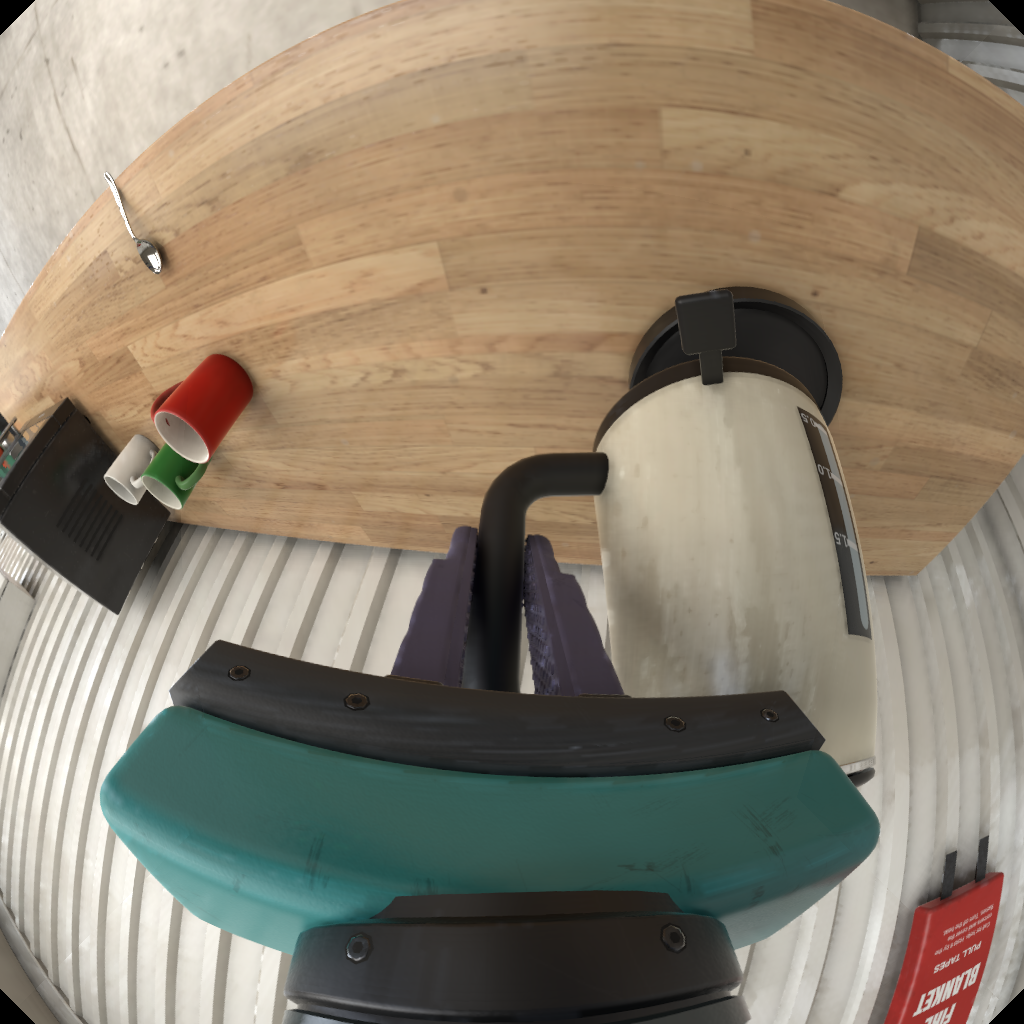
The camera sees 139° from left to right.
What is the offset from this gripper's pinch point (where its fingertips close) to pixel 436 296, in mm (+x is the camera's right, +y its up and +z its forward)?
(-52, 185, 83)

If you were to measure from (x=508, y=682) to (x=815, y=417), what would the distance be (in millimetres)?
191

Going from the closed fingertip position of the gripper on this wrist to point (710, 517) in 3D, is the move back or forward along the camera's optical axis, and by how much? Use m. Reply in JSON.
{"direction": "back", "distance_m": 0.054}

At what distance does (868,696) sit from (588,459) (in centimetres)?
17.3

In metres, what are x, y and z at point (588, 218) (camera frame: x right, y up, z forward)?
(0.049, 0.189, 0.223)

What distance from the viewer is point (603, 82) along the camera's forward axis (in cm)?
14.6

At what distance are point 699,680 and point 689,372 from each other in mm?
145

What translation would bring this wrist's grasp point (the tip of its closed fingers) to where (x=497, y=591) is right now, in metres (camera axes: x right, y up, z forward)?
(0.000, -0.012, -0.039)

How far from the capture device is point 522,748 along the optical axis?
6.1cm

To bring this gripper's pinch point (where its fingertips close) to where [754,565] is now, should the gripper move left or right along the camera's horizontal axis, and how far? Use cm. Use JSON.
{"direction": "right", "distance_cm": 9.4}

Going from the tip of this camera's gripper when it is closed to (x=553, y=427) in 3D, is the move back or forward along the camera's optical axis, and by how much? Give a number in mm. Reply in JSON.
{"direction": "forward", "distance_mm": 175}

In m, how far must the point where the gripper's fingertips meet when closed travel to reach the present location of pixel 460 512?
0.323

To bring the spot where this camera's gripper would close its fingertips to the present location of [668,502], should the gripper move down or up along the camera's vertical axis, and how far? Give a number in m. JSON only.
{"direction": "up", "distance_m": 0.024}

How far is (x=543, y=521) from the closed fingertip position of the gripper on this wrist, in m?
0.304

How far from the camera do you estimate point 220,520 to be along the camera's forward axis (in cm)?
70.6

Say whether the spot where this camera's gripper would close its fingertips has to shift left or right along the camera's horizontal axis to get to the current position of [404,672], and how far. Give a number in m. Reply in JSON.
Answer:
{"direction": "left", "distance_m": 0.019}

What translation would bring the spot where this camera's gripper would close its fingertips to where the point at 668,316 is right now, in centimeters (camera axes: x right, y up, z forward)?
(11.6, 15.7, 5.2)

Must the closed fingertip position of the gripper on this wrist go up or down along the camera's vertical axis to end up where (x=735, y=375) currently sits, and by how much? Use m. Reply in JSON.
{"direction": "up", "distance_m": 0.087}

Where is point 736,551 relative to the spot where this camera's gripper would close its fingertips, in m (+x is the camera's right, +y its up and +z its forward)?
(0.090, 0.006, -0.066)

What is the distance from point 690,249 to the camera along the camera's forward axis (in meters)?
0.224
